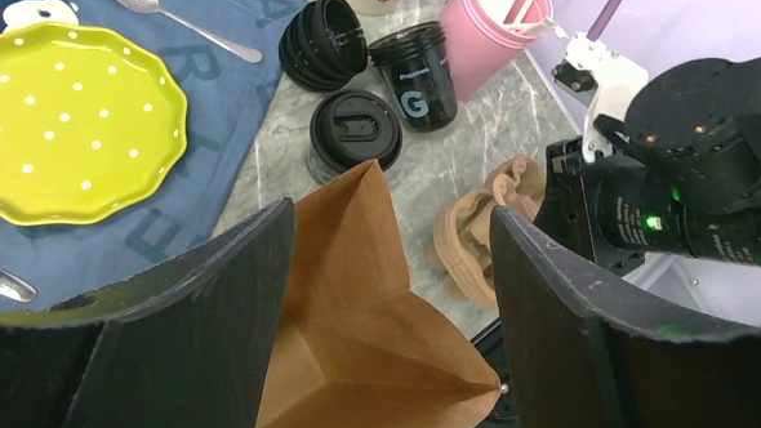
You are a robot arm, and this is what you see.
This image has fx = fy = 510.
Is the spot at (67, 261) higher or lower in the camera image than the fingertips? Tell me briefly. The spot at (67, 261) is lower in the camera image.
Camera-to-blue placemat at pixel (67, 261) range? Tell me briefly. The blue placemat is at a depth of 42.4cm.
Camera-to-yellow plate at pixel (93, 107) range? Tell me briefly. The yellow plate is at a depth of 46.9cm.
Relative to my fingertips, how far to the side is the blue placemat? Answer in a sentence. Centering the tool tip on the blue placemat calls for a sideways translation of 28.7cm to the left.
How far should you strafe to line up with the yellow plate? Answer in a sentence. Centering the tool tip on the yellow plate calls for a sideways translation of 29.5cm to the left.
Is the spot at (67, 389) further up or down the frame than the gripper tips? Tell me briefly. In the frame, the spot at (67, 389) appears further down.
